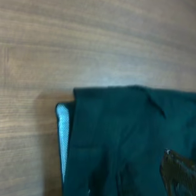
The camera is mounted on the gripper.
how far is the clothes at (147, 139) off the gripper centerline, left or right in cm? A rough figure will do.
right 11
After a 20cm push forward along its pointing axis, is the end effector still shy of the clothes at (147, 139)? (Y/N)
N
